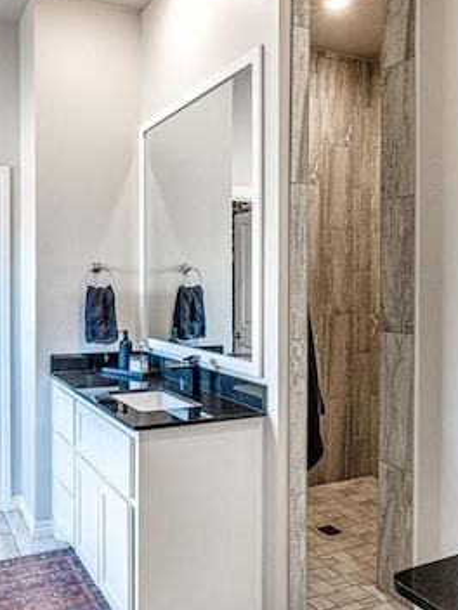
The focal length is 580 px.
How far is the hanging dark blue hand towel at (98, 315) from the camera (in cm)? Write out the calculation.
Edges: (99, 286), (101, 344)
True size: about 31.9 cm
Apparent size = sqrt((101 - 99)^2 + (344 - 286)^2) = 58 px
Distance = focal length * true size / apparent size = 580 * 31.9 / 58 = 319.0 cm
